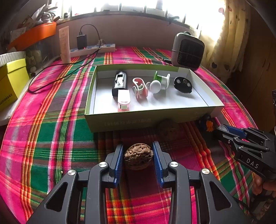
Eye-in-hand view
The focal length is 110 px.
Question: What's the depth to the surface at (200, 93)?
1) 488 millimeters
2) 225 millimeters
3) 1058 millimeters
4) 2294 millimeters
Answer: 2

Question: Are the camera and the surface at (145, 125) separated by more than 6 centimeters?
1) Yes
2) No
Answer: 1

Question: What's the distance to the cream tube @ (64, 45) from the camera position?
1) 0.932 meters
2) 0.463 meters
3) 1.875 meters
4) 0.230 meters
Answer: 4

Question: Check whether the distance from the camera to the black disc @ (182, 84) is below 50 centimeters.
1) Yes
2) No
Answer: 1

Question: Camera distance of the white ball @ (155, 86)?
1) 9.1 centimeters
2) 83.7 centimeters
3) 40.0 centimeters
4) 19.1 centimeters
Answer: 4

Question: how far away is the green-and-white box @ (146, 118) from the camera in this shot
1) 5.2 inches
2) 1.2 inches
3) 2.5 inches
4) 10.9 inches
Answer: 1

